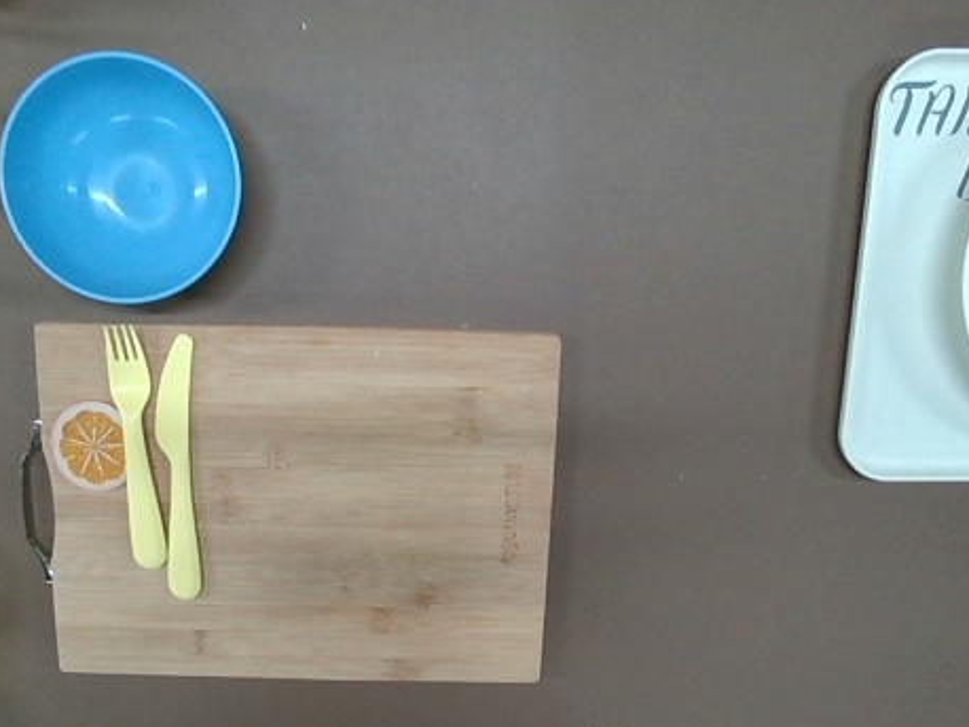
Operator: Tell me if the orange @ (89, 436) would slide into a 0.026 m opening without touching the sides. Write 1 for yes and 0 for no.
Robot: 0
